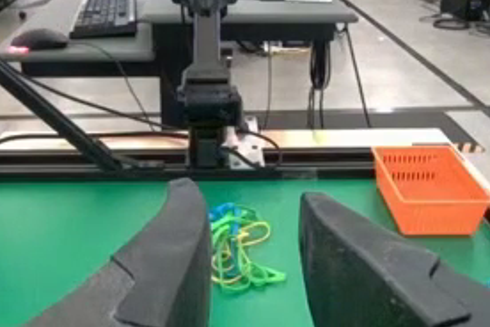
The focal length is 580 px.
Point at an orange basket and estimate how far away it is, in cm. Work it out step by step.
Location: (441, 205)
Opposite edges: (380, 191), (487, 191)
Size in the image = 487 - 380 = 107 px
Real size ≈ 12.8 cm
Distance from the camera = focal length * real size / size in the image = 580 * 12.8 / 107 = 69.4 cm
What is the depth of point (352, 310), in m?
0.08
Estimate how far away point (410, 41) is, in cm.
426.7
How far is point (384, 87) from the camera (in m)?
3.42
